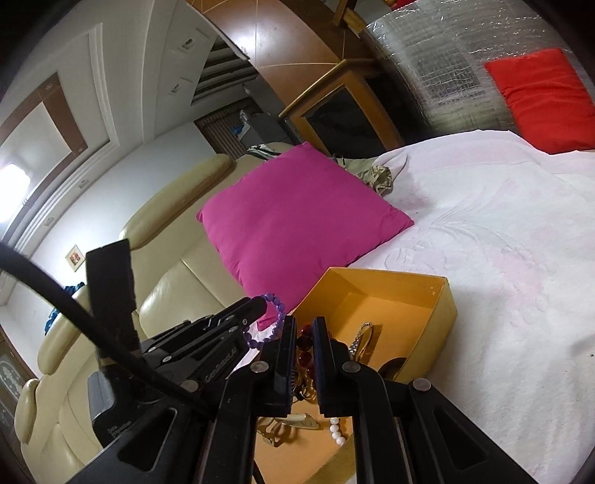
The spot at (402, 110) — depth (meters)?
0.719
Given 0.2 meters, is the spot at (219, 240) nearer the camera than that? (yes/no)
No
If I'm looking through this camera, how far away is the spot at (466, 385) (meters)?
0.147
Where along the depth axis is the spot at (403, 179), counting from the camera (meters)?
0.502
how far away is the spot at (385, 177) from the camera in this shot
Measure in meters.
0.510
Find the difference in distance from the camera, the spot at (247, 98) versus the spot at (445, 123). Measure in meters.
3.474
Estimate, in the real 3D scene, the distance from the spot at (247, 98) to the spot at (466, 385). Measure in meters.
5.734
